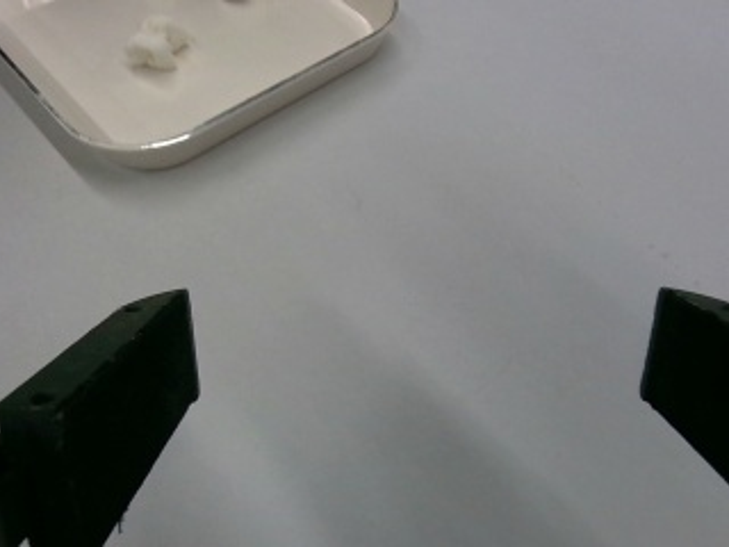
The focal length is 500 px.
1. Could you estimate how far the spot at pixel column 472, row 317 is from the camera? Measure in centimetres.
16.4
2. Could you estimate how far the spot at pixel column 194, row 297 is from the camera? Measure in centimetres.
15.9
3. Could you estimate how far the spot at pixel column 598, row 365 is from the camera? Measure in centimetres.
16.0
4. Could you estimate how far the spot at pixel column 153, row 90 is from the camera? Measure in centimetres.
20.0
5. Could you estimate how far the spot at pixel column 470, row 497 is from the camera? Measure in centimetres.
13.6
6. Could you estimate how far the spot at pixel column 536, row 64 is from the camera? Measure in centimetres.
23.4
